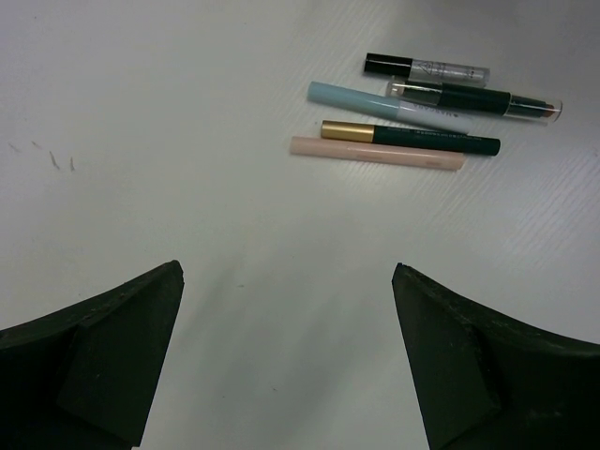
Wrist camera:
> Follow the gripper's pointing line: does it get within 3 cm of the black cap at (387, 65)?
no
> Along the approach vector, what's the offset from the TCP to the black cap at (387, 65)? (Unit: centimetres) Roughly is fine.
18 cm
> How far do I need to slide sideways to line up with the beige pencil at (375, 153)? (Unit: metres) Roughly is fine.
right by 0.06 m
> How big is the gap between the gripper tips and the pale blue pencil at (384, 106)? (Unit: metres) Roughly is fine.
0.18 m
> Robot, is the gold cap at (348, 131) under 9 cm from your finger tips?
no
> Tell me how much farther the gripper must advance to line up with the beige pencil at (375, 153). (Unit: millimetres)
137 mm
